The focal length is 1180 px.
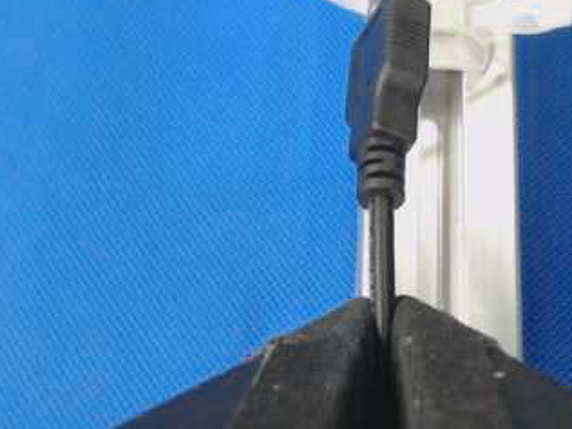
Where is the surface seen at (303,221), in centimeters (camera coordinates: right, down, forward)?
(0.4, 0.2, 24.7)

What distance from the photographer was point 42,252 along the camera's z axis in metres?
0.246

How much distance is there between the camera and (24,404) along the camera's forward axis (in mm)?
230

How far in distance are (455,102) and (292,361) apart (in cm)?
12.5

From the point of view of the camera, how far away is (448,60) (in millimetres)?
228

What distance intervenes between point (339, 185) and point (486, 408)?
15.6 centimetres

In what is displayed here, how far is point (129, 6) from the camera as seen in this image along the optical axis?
10.81 inches

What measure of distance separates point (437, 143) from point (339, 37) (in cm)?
5.1

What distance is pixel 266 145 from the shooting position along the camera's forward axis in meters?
0.256

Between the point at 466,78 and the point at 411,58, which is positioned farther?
the point at 466,78

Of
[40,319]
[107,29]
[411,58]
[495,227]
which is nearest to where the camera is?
[411,58]

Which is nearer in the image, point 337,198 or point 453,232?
point 453,232

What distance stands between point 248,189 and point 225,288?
0.024 meters

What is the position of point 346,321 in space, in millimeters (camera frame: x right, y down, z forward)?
(7, 12, 137)

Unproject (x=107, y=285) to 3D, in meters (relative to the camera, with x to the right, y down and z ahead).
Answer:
(-0.036, 0.014, 0.242)

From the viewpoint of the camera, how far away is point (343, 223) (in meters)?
0.247

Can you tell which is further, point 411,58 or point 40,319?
point 40,319

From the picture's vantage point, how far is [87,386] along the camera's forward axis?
232 millimetres

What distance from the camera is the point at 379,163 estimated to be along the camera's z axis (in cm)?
16.4

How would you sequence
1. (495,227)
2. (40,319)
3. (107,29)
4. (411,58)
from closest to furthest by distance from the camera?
(411,58) < (495,227) < (40,319) < (107,29)

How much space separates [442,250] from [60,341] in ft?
0.255

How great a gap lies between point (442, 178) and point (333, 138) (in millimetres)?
38

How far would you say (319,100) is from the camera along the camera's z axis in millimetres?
261
